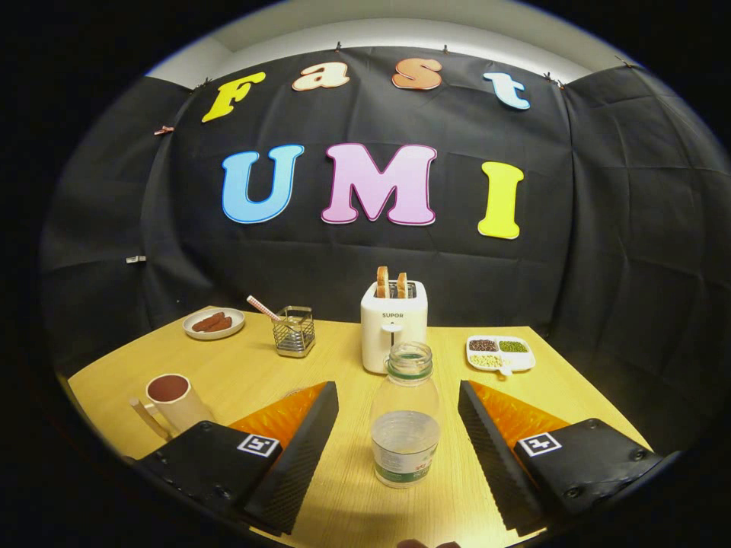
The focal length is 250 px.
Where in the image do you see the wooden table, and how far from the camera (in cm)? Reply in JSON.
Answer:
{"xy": [259, 373], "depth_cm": 42.4}

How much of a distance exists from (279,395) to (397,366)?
0.317 m

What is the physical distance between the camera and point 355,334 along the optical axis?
0.631m

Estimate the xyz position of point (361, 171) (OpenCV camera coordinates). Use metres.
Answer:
(-0.022, -0.363, 0.714)

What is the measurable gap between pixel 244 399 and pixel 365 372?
23.9 centimetres

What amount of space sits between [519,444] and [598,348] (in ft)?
3.241

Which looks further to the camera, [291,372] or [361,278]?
[361,278]

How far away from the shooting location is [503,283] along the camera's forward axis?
731 mm

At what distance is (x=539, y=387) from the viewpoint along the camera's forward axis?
0.328 meters

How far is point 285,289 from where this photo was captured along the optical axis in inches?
31.52

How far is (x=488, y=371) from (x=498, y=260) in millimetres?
450

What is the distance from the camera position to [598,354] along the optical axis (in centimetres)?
57.4

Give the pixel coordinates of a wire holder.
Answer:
(295, 332)

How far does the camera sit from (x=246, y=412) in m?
0.298

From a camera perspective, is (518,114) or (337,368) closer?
(337,368)

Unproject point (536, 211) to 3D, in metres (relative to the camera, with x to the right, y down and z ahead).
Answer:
(0.574, -0.259, 0.685)

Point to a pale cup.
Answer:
(174, 402)

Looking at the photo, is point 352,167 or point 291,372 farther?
point 352,167

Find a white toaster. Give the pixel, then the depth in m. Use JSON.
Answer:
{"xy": [393, 326], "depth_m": 0.413}

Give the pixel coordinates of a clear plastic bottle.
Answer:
(406,417)

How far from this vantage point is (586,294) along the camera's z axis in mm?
644

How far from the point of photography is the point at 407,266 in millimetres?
745
